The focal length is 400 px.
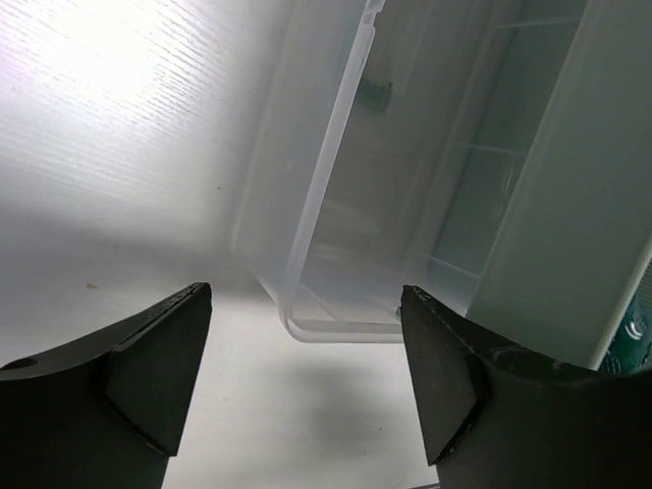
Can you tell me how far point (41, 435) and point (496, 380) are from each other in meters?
0.075

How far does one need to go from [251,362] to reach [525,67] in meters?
0.361

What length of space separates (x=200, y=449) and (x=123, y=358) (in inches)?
11.65

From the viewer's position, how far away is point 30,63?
200 mm

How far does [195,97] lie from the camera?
248 millimetres

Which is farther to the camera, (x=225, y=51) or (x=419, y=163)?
(x=419, y=163)

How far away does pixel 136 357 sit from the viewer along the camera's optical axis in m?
0.092

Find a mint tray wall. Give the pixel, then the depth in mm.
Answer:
(571, 204), 135 mm

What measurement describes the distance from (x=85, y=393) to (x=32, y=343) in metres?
0.214

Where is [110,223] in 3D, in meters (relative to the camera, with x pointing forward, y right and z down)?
(0.243, -0.127, -0.015)

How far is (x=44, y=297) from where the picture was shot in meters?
0.235

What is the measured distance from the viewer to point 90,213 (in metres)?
0.235

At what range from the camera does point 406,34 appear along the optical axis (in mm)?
323

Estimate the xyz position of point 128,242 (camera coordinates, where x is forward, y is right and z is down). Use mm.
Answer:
(253, -120, -3)

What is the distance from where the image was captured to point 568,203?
0.135 meters

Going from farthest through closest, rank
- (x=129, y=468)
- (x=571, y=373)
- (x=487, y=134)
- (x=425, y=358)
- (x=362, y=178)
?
(x=487, y=134) → (x=362, y=178) → (x=425, y=358) → (x=129, y=468) → (x=571, y=373)

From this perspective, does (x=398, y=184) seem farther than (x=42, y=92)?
Yes

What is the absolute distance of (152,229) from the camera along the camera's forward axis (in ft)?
0.847
